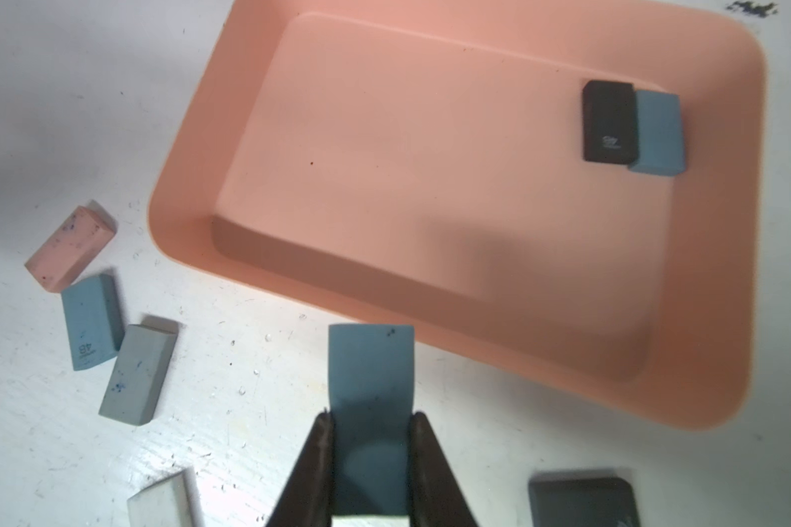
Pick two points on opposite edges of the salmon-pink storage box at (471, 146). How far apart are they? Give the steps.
Actual size ≈ 27.4 cm
Edge pixels: (210, 59), (756, 241)
Size in pixels = √((756 - 210)² + (241 - 59)²) = 576 px
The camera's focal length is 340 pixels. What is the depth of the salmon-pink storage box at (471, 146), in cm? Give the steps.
Depth = focal length · actual size / size in pixels = 340 · 27.4 / 576 = 16.2 cm
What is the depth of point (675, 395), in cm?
15.6
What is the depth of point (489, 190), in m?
0.195
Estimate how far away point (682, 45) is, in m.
0.180
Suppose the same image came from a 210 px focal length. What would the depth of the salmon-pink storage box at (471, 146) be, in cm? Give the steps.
Depth = focal length · actual size / size in pixels = 210 · 27.4 / 576 = 10.0 cm
